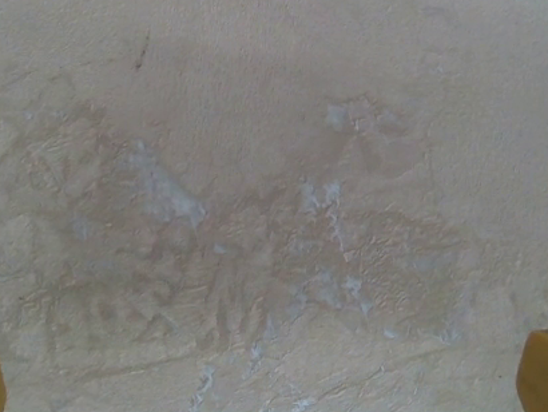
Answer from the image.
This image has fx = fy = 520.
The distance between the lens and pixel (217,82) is 18.3 centimetres.
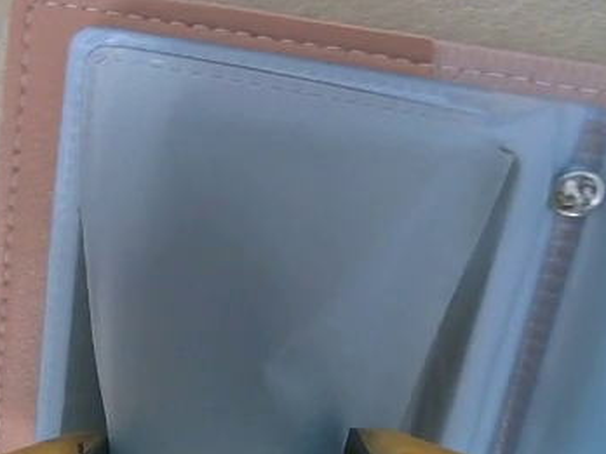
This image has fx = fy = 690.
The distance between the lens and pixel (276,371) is 9.7 centimetres.
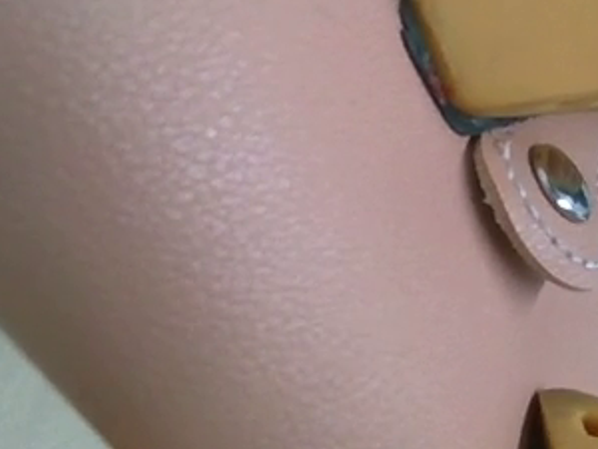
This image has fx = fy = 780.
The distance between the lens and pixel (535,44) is 7.4 centimetres.
